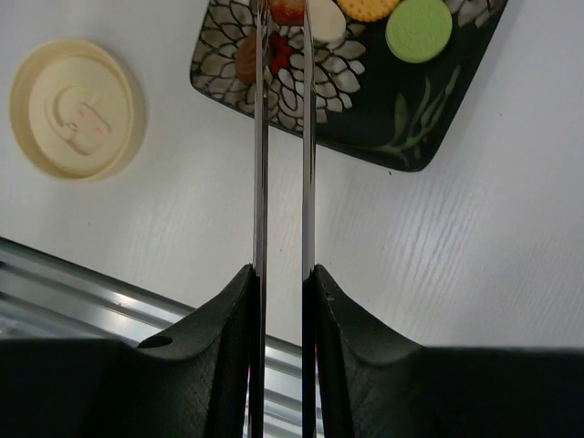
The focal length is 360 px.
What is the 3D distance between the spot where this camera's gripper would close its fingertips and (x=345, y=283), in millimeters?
156

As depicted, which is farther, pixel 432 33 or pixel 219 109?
pixel 219 109

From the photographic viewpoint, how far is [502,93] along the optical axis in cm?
26.1

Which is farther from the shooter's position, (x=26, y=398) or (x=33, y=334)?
(x=33, y=334)

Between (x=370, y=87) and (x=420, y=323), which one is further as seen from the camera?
(x=420, y=323)

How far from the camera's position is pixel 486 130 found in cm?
26.5

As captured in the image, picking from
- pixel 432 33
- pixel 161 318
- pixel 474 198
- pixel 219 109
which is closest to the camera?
pixel 432 33

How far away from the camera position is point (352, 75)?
0.874ft

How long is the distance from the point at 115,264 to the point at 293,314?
0.167 meters

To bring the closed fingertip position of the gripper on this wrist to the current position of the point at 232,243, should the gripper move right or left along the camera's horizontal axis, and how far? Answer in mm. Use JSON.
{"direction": "left", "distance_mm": 47}

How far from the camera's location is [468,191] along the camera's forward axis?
27.2cm

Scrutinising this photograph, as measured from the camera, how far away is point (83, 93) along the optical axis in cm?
30.2

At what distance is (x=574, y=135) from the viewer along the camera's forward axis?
257 millimetres

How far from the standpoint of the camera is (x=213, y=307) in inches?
3.80

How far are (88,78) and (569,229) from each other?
0.402 meters

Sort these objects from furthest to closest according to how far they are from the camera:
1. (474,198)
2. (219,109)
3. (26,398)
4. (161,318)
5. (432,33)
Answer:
(161,318), (219,109), (474,198), (432,33), (26,398)

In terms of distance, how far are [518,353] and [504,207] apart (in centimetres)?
27.6

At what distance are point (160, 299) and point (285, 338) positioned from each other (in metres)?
0.118

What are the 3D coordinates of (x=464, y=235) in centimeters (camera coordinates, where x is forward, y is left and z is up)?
(27.7, -13.5, -1.1)

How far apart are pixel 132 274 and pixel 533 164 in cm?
34.1

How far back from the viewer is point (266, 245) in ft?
0.984

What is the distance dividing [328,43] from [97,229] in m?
0.254

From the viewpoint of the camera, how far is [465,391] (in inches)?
1.23

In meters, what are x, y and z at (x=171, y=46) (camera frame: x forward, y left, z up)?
(0.292, 0.100, 0.144)

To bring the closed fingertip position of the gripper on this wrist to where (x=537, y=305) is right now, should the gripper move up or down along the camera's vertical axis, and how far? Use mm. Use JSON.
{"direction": "down", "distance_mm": 44}

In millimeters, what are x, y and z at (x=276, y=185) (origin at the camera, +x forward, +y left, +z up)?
(293, 12, 30)

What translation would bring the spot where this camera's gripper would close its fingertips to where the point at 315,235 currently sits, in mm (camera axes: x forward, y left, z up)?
(145, -23, 9)
